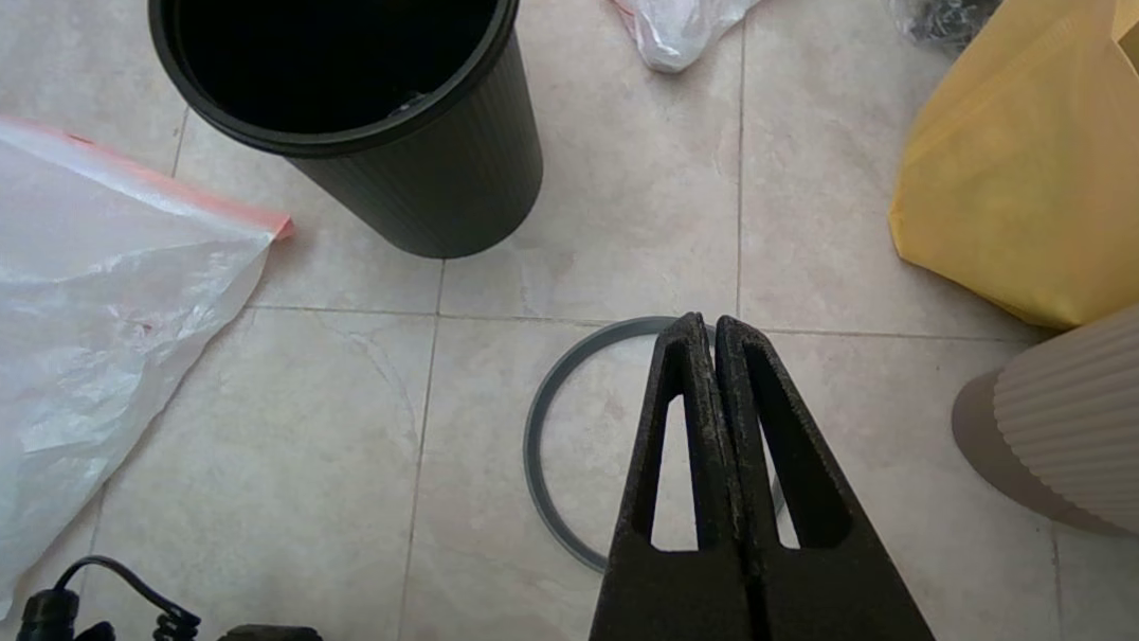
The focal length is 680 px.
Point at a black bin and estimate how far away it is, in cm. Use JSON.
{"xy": [356, 74], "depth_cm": 65.6}
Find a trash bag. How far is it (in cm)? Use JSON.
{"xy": [121, 257], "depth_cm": 60.7}
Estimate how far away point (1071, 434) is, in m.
0.49
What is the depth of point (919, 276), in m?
0.69
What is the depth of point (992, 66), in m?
0.54
